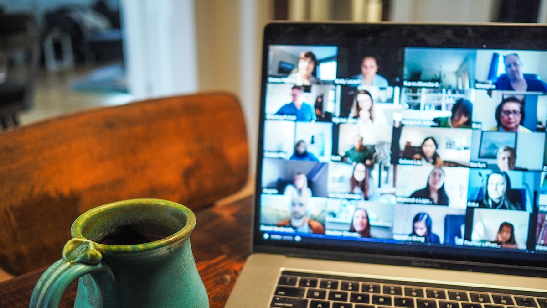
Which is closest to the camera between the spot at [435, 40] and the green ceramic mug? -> The green ceramic mug, I think.
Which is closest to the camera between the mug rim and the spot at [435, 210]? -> The mug rim, I think.
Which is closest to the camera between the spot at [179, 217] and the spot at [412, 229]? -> The spot at [179, 217], I think.
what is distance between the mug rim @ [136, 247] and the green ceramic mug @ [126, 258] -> Roughly 1.1 centimetres.
